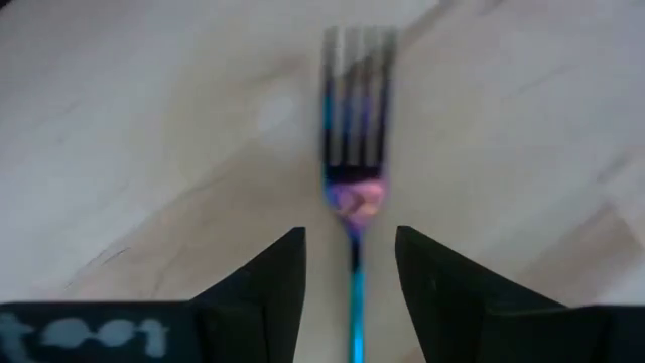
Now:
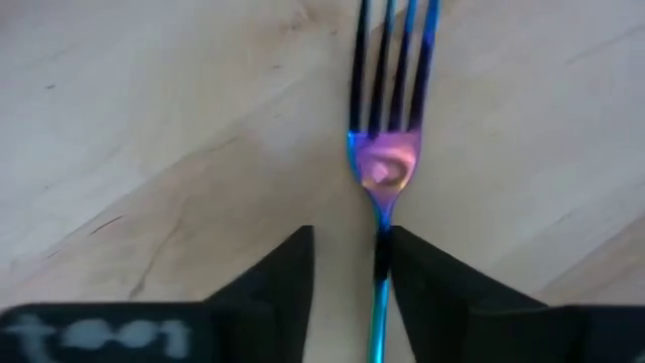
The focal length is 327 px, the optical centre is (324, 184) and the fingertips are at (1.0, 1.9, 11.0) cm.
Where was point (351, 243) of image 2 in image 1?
[331, 261]
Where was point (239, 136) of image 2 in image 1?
[229, 172]
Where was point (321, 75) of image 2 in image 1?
[298, 116]
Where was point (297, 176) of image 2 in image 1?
[282, 207]
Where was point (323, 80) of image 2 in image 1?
[300, 120]
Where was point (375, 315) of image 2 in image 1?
[352, 317]
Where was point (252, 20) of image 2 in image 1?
[236, 73]
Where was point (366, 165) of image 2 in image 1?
[341, 195]
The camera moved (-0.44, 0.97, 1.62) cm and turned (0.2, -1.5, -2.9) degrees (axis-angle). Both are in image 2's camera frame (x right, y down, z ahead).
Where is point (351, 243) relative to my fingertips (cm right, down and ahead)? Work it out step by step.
In image 1: (331, 261)
Lens distortion: small
Corrected for the turn = (331, 261) rotated by (-0.2, 1.5, 2.9) degrees = (336, 263)
Shift in y = 263 - 243 = 20 px
Pixels from centre = 263 - 184 = 79 px
Depth = (focal length * move down - pixels from centre * move ahead) / shift = (327 * 0.97 - 79 * 1.62) / 20 = (317.19 - 127.98) / 20 = 189.21 / 20 = 9.5 cm
Right of the camera = (x - centre x) * depth / focal length = (351 - 324) * 9.5 / 327 = 0.8 cm
Down from the camera = (y - centre y) * depth / focal length = (243 - 184) * 9.5 / 327 = 1.7 cm
From the fingertips = (right, down, depth) - fingertips = (0.8, 1.7, 9.5) - (1.0, 1.9, 11.0) = (-0.2, -0.2, -1.5) cm
Between the fingers? yes
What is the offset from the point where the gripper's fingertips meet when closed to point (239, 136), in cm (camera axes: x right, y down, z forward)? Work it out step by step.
In image 1: (229, 172)
Lens distortion: small
Corrected for the turn = (229, 172) rotated by (-0.2, 1.5, 2.9) degrees = (239, 169)
Shift in y = 169 - 136 = 33 px
Pixels from centre = 169 - 184 = -15 px
Depth = (focal length * move down - pixels from centre * move ahead) / shift = (327 * 0.97 - (-15) * 1.62) / 33 = (317.19 - (-24.3)) / 33 = 341.49 / 33 = 10.3 cm
Right of the camera = (x - centre x) * depth / focal length = (239 - 324) * 10.3 / 327 = -2.7 cm
Down from the camera = (y - centre y) * depth / focal length = (136 - 184) * 10.3 / 327 = -1.5 cm
From the fingertips = (right, down, depth) - fingertips = (-2.7, -1.5, 10.3) - (1.0, 1.9, 11.0) = (-3.7, -3.4, -0.7) cm
Between the fingers? no
